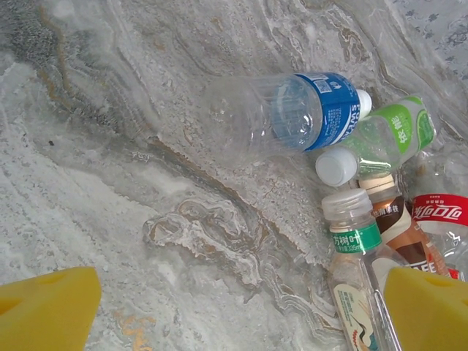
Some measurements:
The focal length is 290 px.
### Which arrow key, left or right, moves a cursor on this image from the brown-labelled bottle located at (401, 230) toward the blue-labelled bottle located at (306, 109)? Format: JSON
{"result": "left"}

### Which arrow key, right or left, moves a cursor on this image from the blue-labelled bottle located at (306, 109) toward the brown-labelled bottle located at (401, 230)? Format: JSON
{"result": "right"}

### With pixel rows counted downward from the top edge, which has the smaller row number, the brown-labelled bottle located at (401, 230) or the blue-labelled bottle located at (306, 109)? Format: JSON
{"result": "the blue-labelled bottle"}

